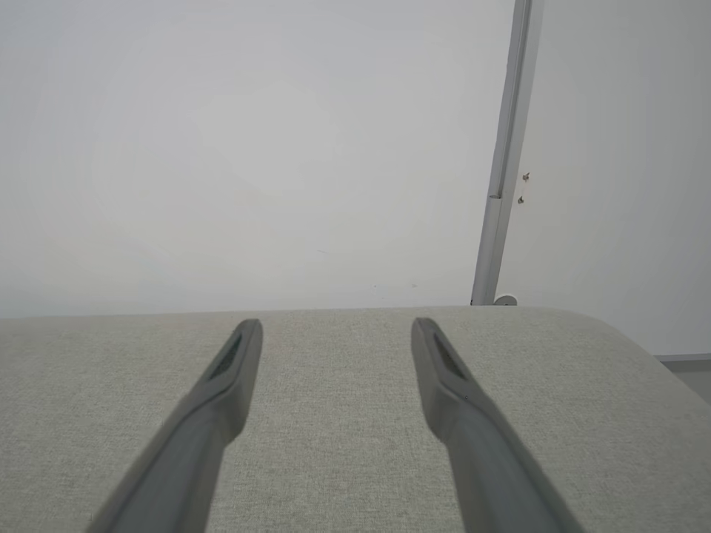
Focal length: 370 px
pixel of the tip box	Tip box not found.
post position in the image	<503, 169>
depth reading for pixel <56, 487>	0.22 meters.
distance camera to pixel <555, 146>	0.59 meters.
